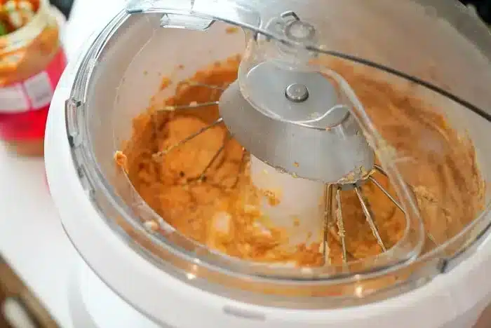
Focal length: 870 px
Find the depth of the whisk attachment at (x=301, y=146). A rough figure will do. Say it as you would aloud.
fifty-five centimetres
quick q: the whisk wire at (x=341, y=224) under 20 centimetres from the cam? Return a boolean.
false
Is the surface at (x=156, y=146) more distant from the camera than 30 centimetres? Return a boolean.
true
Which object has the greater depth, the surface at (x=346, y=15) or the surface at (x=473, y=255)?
the surface at (x=346, y=15)
